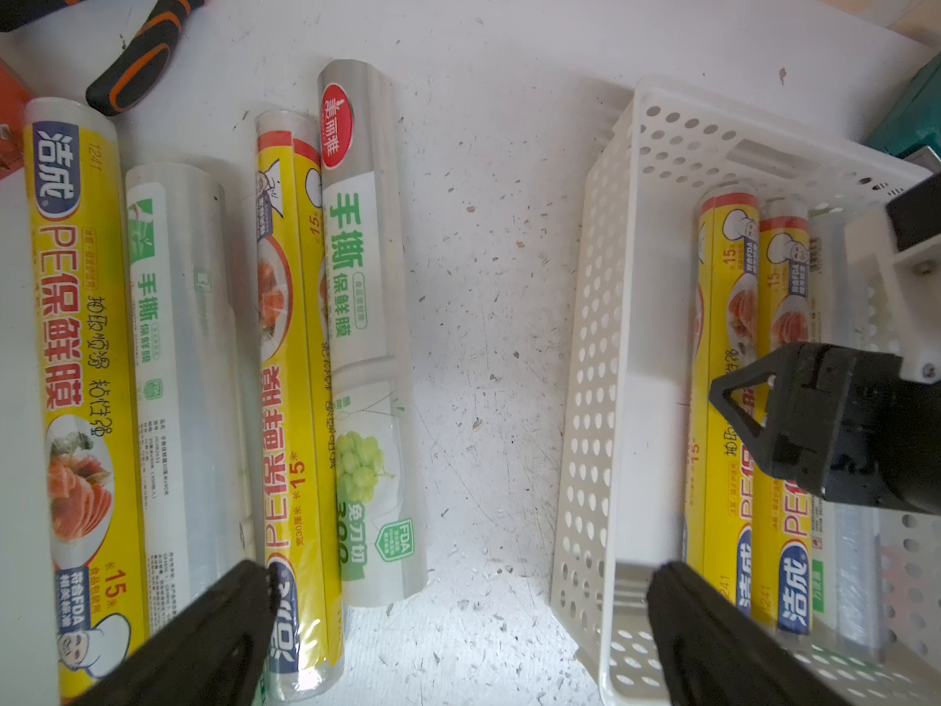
To line up with the basket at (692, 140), the gripper must shift right.
In the gripper's frame, the basket's up/down displacement from the approach line is 8.8 cm up.
The photo places the basket at a depth of 28.2 cm.
